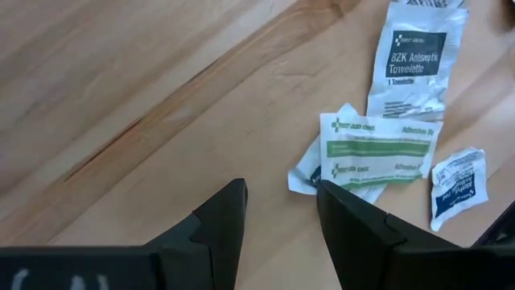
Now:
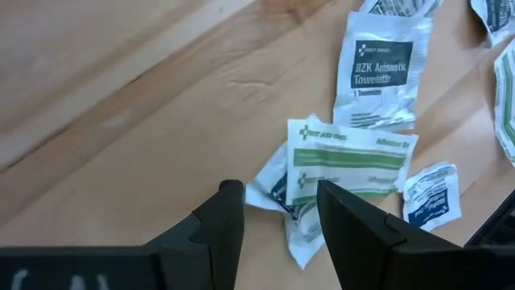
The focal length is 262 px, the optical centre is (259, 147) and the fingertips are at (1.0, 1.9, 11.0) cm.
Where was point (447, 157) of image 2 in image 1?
[476, 142]
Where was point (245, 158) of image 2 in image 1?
[288, 146]
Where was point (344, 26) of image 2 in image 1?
[383, 16]
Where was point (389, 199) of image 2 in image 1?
[415, 184]
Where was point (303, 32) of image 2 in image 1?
[345, 25]
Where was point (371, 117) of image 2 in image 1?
[403, 105]
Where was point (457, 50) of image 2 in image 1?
[489, 36]
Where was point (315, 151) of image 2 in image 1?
[345, 142]
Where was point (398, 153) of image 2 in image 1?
[423, 140]
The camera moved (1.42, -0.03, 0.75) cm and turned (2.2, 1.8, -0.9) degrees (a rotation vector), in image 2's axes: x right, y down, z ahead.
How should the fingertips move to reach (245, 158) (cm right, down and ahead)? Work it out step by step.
Match in image 1: (288, 146)
Lens distortion: small
Corrected for the turn = (288, 146) rotated by (-2.2, -1.8, 0.9) degrees = (280, 156)
Shift in x = 280 − 245 = 35 px
Pixels from centre = 280 − 259 = 21 px
Depth = (focal length × move right − pixels from centre × move ahead) / shift = (262 × 1.42 − 21 × 0.75) / 35 = (372.04 − 15.75) / 35 = 356.29 / 35 = 10.2 cm
Right of the camera = (x − centre x) × depth / focal length = (245 − 259) × 10.2 / 262 = -0.5 cm
Down from the camera = (y − centre y) × depth / focal length = (158 − 147) × 10.2 / 262 = 0.4 cm
Offset = (right, down, depth) − fingertips = (-0.5, 0.4, 10.2) − (1.0, 1.9, 11.0) = (-1.5, -1.5, -0.8) cm
Between the fingers? maybe
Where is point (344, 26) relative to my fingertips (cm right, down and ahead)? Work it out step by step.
Match in image 1: (383, 16)
Lens distortion: small
Corrected for the turn = (383, 16) rotated by (-2.2, -1.8, 0.9) degrees = (373, 32)
Shift in x = 373 − 344 = 29 px
Pixels from centre = 373 − 259 = 114 px
Depth = (focal length × move right − pixels from centre × move ahead) / shift = (262 × 1.42 − 114 × 0.75) / 29 = (372.04 − 85.5) / 29 = 286.54 / 29 = 9.9 cm
Right of the camera = (x − centre x) × depth / focal length = (344 − 259) × 9.9 / 262 = 3.2 cm
Down from the camera = (y − centre y) × depth / focal length = (26 − 147) × 9.9 / 262 = -4.6 cm
Offset = (right, down, depth) − fingertips = (3.2, -4.6, 9.9) − (1.0, 1.9, 11.0) = (2.2, -6.5, -1.1) cm
Between the fingers? no
